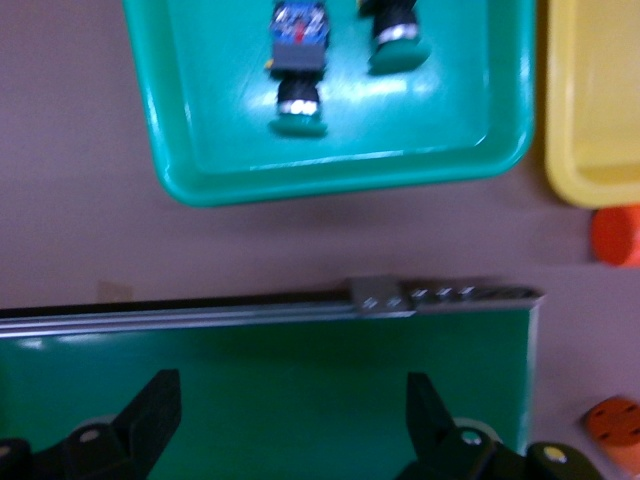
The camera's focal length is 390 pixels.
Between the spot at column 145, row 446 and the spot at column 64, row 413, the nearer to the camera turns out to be the spot at column 145, row 446.
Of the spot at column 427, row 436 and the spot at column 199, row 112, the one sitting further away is the spot at column 199, row 112.
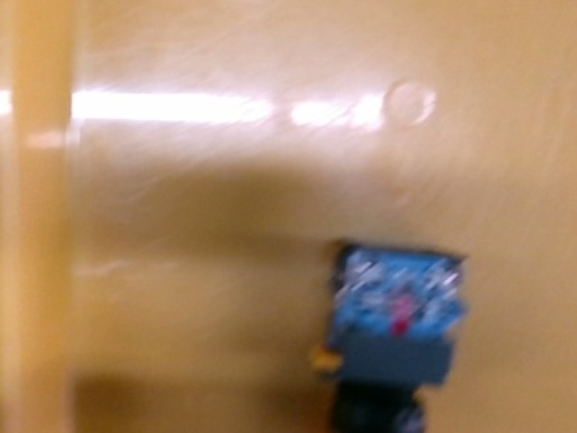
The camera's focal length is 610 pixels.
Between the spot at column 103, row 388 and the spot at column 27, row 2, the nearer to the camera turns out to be the spot at column 27, row 2.
